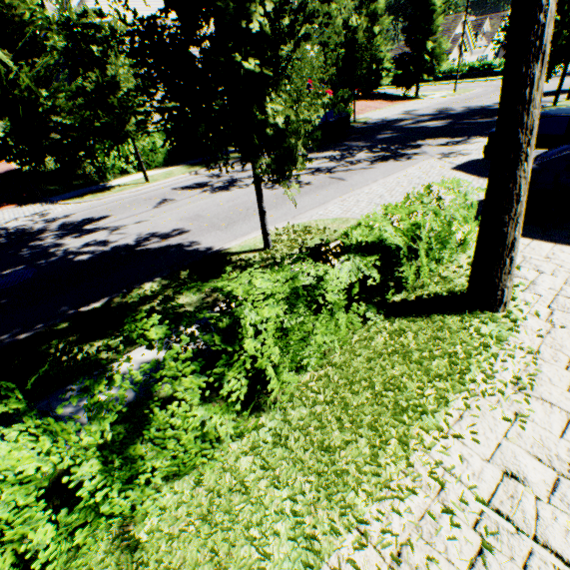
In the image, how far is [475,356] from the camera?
4.29m

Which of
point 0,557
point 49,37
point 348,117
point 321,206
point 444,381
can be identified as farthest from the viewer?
point 348,117

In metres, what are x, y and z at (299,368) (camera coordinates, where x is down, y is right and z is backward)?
(1.16, 0.21, -4.33)

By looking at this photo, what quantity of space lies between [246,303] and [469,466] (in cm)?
280

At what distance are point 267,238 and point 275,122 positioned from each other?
2.50 metres

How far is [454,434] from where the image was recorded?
337 cm

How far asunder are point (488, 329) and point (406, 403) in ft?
6.32

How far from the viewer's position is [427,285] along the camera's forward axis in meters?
5.70

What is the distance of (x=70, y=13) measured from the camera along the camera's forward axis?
37.9 feet

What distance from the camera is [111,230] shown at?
10.5 meters

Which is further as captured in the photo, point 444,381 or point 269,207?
point 269,207

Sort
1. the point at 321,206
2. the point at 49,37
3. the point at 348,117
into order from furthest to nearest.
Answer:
1. the point at 348,117
2. the point at 49,37
3. the point at 321,206

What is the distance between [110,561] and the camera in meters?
2.79

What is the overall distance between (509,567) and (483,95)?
35035mm

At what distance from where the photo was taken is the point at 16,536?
7.91 ft

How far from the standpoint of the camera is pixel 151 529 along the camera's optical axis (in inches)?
116

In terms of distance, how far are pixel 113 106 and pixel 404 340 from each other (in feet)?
47.8

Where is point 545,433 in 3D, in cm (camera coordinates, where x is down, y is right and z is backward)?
(158, 276, -330)

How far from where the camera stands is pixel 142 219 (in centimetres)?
1108

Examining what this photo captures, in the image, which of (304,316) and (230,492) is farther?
(304,316)

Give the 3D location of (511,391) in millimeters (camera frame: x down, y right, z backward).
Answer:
(1290, 2724, -3766)

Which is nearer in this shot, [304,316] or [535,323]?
[304,316]

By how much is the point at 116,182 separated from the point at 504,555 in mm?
18660
